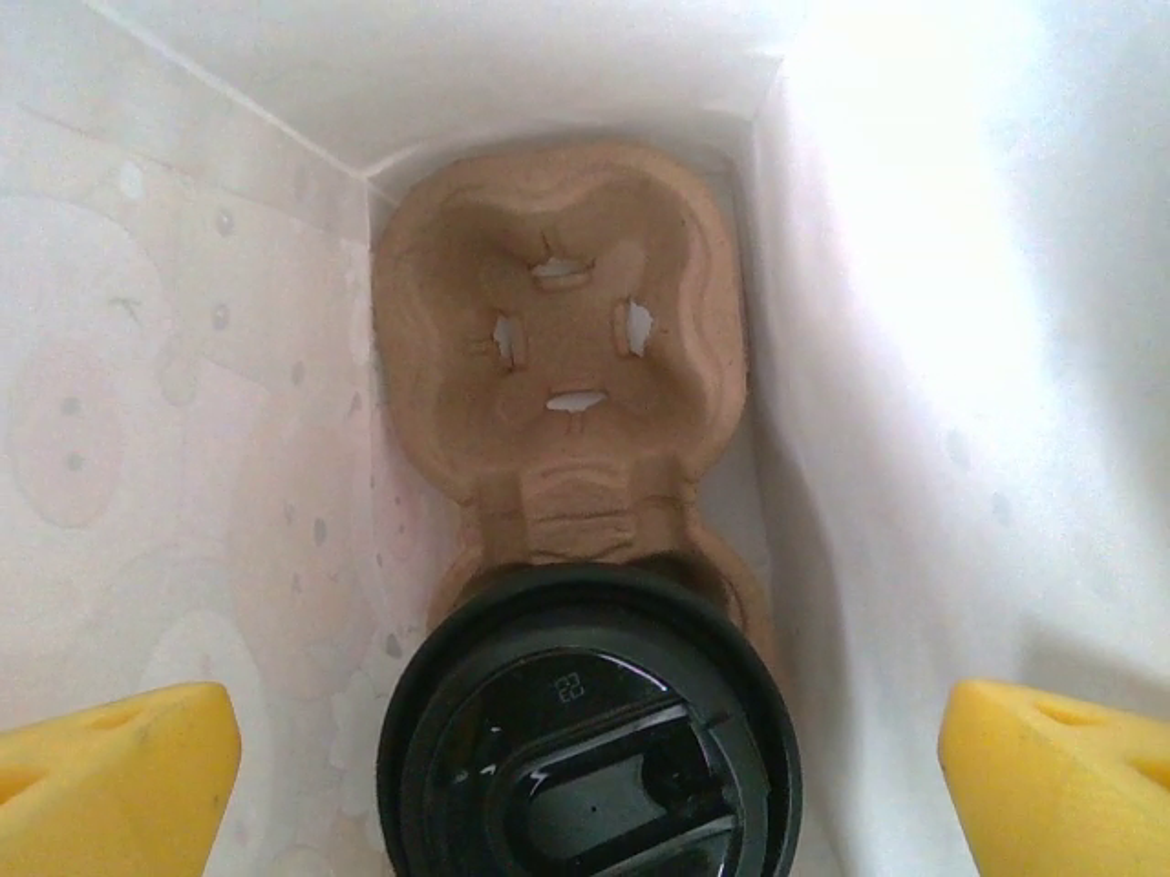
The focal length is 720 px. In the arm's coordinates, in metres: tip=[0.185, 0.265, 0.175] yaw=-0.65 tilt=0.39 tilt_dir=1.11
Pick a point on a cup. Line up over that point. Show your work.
Cup: pixel (589, 733)
Where the gripper would land: (605, 611)
Error right in the image ≈ -0.003 m
Error up in the image ≈ -0.021 m
Image right, in the arm's axes = (cos(yaw), sin(yaw)) = (cos(-0.65), sin(-0.65)) = (0.796, -0.605)
Image up, in the arm's axes = (-sin(yaw), cos(yaw)) = (0.605, 0.796)
Move = error right × image right + error up × image up = -0.003 × (0.796, -0.605) + (-0.021) × (0.605, 0.796) = (-0.015, -0.015) m
Goal = tip + move = (0.185, 0.265) + (-0.015, -0.015) = (0.170, 0.250) m
Length of the move = √((-0.015)² + (-0.015)²) = 0.021 m
Lined up before moving (within 0.02 m)? 0.021 ≥ 0.02, so no
